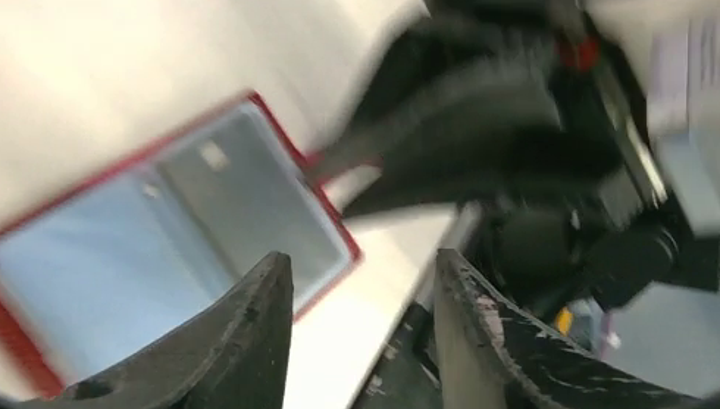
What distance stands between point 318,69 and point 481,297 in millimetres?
264

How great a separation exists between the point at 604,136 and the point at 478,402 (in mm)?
144

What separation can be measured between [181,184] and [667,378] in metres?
0.422

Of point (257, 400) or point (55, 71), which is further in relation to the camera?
point (55, 71)

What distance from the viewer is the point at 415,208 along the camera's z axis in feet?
0.815

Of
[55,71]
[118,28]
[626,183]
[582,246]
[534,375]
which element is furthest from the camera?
[582,246]

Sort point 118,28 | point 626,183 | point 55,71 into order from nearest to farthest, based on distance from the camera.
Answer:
point 626,183 < point 55,71 < point 118,28

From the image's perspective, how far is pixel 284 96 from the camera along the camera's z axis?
0.333 m

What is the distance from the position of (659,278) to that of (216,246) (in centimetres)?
20.7

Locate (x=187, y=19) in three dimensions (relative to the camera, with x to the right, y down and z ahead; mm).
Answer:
(-84, -90, 306)

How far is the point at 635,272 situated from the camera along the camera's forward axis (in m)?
0.306

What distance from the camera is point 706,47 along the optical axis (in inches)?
6.15

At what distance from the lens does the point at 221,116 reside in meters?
0.298

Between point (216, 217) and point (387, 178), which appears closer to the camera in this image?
point (387, 178)

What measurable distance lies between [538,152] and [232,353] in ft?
0.512

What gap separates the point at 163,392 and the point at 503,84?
6.07 inches

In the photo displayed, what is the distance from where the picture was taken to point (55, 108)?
0.256m

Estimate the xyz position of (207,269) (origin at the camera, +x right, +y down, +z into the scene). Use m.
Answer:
(-0.065, 0.028, 0.275)

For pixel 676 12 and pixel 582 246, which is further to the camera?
pixel 582 246

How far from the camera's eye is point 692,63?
15.5 centimetres

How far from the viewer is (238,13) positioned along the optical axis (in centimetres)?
32.7

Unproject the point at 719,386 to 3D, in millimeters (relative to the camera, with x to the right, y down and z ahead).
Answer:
(318, 160, 557)

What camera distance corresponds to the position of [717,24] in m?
0.159
